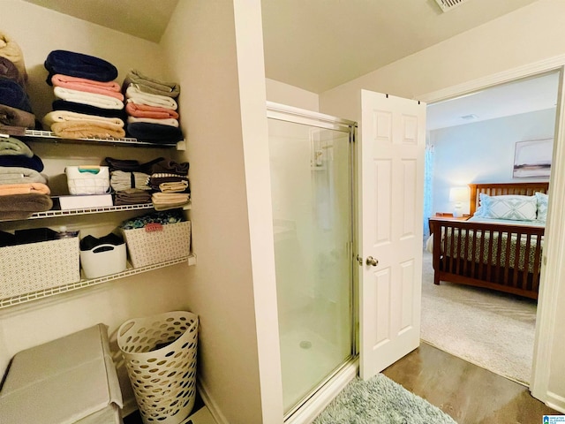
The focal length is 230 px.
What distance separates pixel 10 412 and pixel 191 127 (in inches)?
54.2

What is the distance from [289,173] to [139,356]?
128cm

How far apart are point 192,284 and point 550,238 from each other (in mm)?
2201

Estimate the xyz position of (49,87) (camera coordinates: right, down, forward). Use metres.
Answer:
(-1.25, -0.67, 1.22)

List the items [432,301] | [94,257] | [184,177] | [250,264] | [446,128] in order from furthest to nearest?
1. [446,128]
2. [432,301]
3. [184,177]
4. [94,257]
5. [250,264]

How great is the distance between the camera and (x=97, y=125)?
111 centimetres

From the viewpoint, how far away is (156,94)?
1268 mm

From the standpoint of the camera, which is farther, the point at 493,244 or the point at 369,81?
the point at 493,244

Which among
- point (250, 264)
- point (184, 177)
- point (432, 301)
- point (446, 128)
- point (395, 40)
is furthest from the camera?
point (446, 128)

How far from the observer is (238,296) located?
1034 mm

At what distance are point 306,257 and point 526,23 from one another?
1923 mm

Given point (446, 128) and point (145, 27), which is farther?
point (446, 128)

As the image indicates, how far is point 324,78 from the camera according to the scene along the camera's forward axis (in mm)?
2186

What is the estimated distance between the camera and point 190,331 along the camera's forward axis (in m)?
1.34

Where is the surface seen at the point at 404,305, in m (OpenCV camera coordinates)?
(0.96, 0.73, 1.79)

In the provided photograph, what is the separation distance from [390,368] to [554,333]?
1005 millimetres

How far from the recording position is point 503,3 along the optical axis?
51.2 inches

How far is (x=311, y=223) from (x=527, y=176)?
4.77 m

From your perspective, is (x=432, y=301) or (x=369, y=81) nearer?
(x=369, y=81)

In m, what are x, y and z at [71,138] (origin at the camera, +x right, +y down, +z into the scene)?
(-0.97, -0.34, 1.04)

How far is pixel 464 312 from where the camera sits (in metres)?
2.43

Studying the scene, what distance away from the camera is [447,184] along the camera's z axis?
4.91 meters

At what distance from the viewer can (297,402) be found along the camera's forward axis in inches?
56.1
